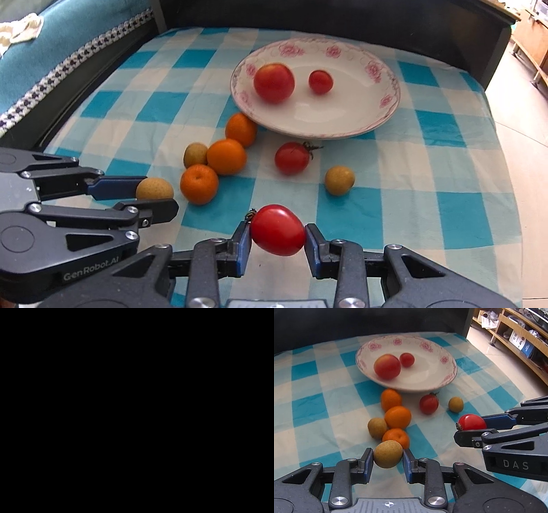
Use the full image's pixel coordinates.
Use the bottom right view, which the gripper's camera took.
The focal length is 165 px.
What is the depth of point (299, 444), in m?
0.191
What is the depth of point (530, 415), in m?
0.127
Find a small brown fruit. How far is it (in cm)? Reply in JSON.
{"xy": [388, 456], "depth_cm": 13.6}
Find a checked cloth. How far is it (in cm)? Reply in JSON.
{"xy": [306, 407], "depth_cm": 23.2}
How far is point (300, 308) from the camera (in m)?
0.270
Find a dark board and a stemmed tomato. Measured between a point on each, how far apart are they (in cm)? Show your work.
Dark board: at (367, 315), depth ≈ 34.3 cm
Stemmed tomato: at (429, 404), depth ≈ 23.1 cm
Gap across the image ≈ 25.1 cm
Depth gap = 34.3 - 23.1 = 11.2 cm
Straight-line distance = √(gap across the image² + depth gap²) = √(25.1² + 11.2²) = 27.5 cm
